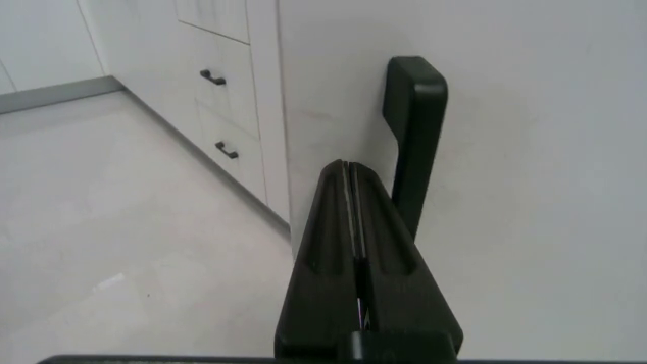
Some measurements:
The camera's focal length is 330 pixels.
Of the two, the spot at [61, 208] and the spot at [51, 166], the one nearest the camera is the spot at [61, 208].
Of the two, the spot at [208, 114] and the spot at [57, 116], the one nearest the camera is the spot at [208, 114].
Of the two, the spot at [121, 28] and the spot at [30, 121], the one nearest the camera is the spot at [121, 28].
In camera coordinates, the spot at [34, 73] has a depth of 1.73 m.
